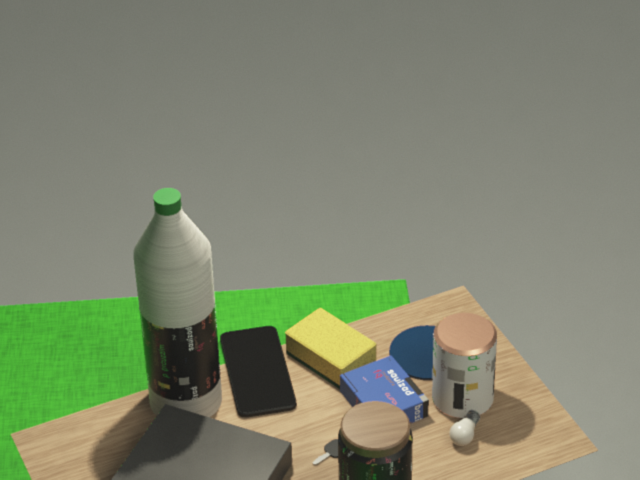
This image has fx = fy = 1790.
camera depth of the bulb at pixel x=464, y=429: 2.08 m
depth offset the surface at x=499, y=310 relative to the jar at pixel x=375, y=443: 1.58 m
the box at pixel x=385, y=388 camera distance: 2.13 m
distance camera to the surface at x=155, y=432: 2.07 m
